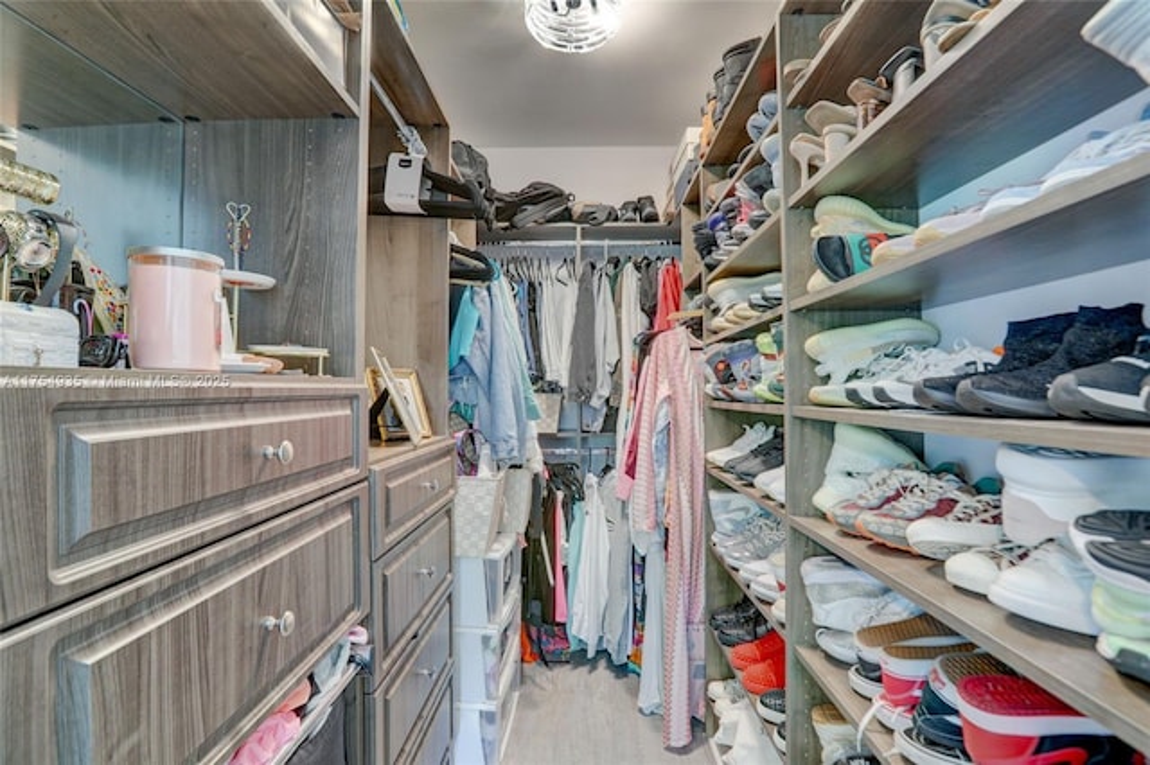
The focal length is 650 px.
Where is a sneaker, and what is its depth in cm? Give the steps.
Pixel: (1012, 360)
Edge pixels: (920, 404), (1077, 315)
Size in the image = √((1077 − 920)² + (404 − 315)²) = 180 px
True size ≈ 23.2 cm
Depth = focal length × true size / size in the image = 650 × 23.2 / 180 = 83.8 cm
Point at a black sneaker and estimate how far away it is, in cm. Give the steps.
Pixel: (1070, 356)
Edge pixels: (971, 412), (1141, 313)
Size in the image = √((1141 − 971)² + (412 − 313)²) = 197 px
True size ≈ 22.6 cm
Depth = focal length × true size / size in the image = 650 × 22.6 / 197 = 74.6 cm
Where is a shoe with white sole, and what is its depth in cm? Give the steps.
Pixel: (865, 345)
Edge pixels: (813, 358), (937, 327)
Size in the image = √((937 − 813)² + (358 − 327)²) = 128 px
True size ≈ 23.6 cm
Depth = focal length × true size / size in the image = 650 × 23.6 / 128 = 119.8 cm
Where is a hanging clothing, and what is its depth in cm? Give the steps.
Pixel: (680, 518)
Edge pixels: (662, 334), (683, 744)
Size in the image = √((683 − 662)² + (744 − 334)²) = 411 px
True size ≈ 136.2 cm
Depth = focal length × true size / size in the image = 650 × 136.2 / 411 = 215.4 cm
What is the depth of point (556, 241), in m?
3.06
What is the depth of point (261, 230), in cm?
114.0
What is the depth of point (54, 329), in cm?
62.5
